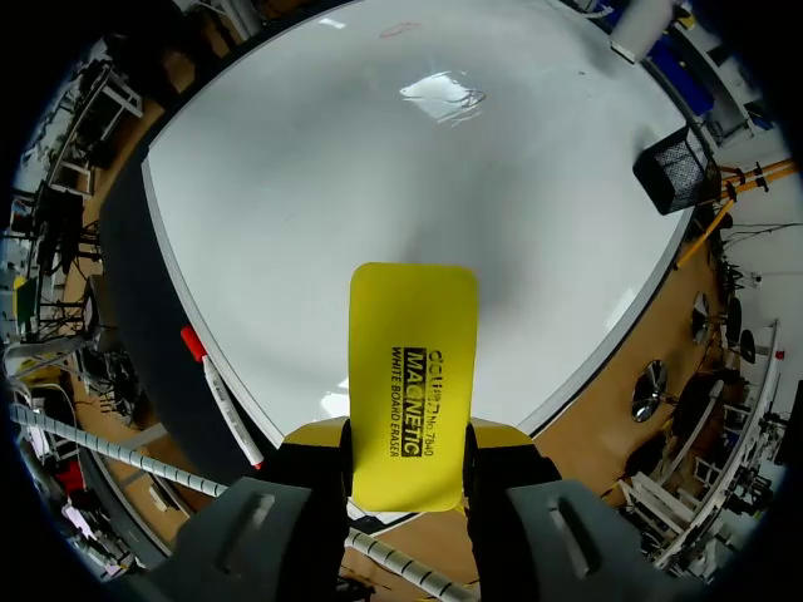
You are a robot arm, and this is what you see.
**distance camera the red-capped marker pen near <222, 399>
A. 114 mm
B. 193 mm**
B.

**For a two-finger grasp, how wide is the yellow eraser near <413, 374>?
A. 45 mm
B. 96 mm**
A.

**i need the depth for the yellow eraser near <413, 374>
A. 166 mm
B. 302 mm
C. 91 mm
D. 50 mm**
C.

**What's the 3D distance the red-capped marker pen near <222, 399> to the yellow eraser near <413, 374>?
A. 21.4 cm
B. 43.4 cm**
A.

